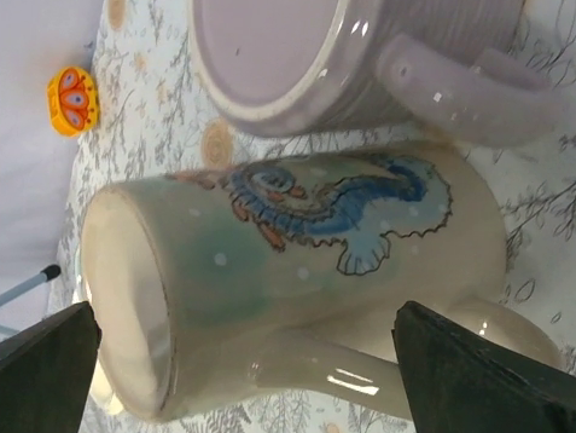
Without moving the gripper, would the mug located at (x=347, y=40) need to be moved left to get in line with it? Yes or no?
Answer: yes
Horizontally in the photo, is the path from the handle located at (x=489, y=102) to the mug located at (x=347, y=40) to the right or to the left?
Answer: left
